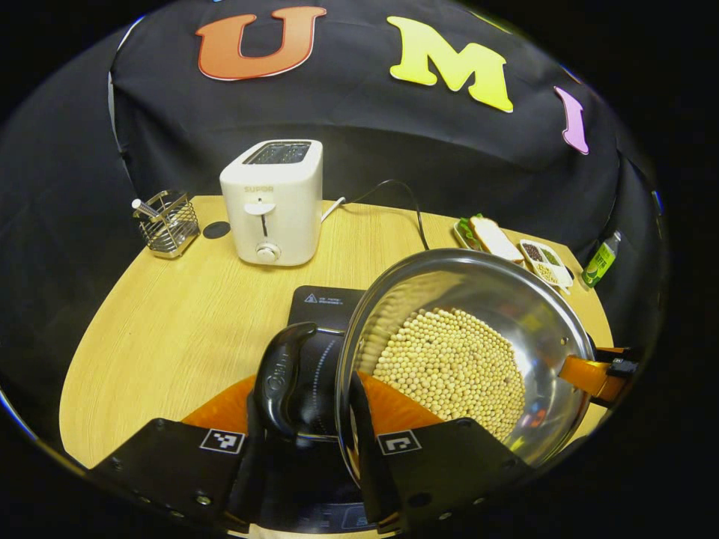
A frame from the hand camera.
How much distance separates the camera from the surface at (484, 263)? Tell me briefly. The camera is separated from the surface at (484, 263) by 21.8 cm.
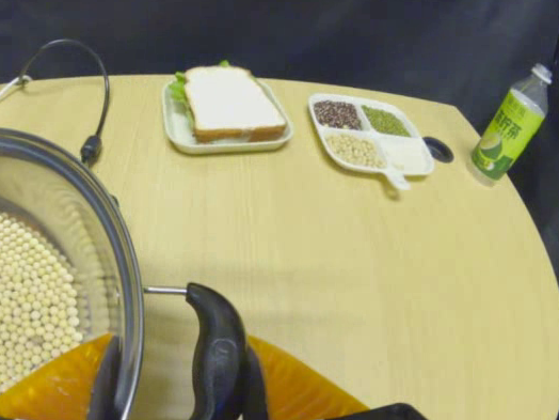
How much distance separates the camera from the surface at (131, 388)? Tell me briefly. The camera is separated from the surface at (131, 388) by 9.8 cm.
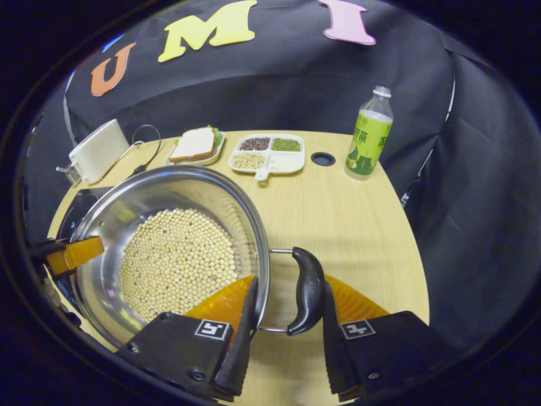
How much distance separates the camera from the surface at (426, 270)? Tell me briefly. The camera is separated from the surface at (426, 270) by 51.2 cm.
